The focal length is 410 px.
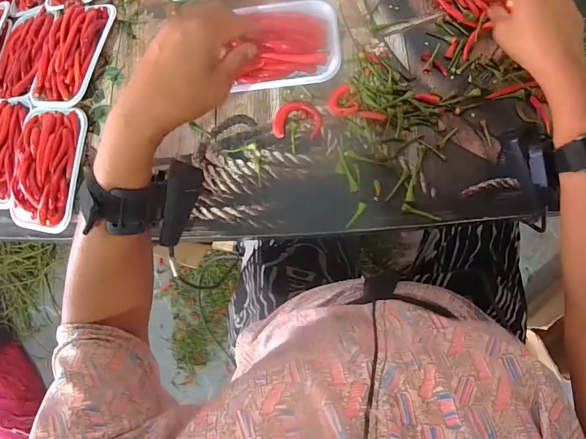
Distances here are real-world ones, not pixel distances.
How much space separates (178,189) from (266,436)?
0.652ft

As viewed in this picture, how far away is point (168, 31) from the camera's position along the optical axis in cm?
26.7

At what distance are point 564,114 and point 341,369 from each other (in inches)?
9.37

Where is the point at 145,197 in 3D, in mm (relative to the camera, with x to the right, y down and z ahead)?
(-114, -15, 296)

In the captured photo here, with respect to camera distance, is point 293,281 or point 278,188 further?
point 293,281

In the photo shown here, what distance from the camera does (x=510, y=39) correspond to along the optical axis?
10.45 inches

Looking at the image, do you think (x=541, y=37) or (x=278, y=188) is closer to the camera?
(x=541, y=37)

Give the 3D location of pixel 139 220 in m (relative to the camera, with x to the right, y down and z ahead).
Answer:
(-0.118, 0.003, 0.294)

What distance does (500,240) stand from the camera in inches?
19.21

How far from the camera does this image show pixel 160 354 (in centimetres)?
109.1

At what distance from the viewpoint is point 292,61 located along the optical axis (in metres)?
0.350

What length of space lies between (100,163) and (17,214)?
20.3 centimetres

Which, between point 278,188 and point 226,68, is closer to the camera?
point 226,68

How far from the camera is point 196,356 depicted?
3.418ft

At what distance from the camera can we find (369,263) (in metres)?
1.016

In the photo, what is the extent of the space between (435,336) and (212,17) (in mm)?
285

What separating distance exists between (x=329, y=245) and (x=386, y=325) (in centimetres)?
26.0

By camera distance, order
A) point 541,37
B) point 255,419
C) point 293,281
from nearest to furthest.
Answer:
1. point 255,419
2. point 541,37
3. point 293,281

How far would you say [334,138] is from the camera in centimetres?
35.7

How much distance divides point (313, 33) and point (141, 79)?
6.81 inches

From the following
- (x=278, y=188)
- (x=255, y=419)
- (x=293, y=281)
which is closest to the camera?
(x=255, y=419)

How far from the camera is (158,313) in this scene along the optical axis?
1.123m

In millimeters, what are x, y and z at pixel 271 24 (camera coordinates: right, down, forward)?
(-23, -183, 350)
